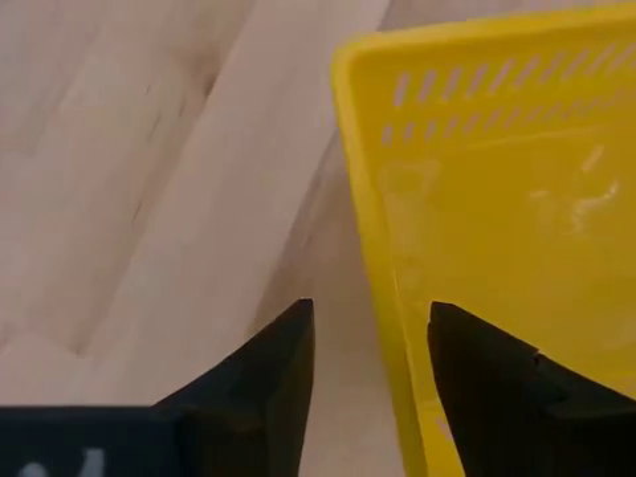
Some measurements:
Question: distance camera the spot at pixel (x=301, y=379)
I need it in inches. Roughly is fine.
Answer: 3

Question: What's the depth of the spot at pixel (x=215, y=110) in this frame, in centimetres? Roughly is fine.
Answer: 16

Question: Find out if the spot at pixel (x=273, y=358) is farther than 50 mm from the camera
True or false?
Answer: True.

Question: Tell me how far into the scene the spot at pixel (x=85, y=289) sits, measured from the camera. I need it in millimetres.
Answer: 151

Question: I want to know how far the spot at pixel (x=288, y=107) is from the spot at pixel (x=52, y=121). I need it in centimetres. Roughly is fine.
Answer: 9

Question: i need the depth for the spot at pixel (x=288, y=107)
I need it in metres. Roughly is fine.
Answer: 0.16

